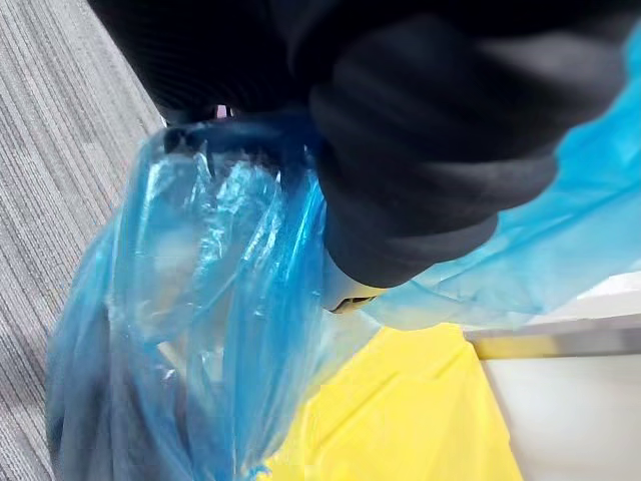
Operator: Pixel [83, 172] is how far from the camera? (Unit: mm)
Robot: 536 millimeters
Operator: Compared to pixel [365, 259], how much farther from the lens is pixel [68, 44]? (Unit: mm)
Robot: 480 millimeters
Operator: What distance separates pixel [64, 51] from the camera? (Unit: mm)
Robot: 557 millimeters
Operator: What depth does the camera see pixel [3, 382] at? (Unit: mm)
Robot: 421 millimeters
